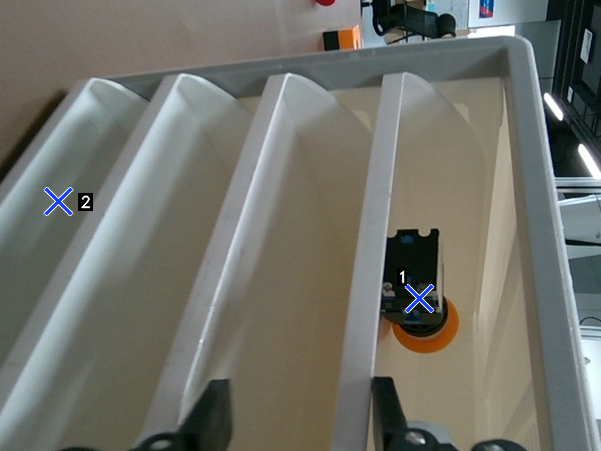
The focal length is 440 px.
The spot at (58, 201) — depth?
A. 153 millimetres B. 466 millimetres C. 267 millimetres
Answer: C
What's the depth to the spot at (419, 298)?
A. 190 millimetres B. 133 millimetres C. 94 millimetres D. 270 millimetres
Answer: A
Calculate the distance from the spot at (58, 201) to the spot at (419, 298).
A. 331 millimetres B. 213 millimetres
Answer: B
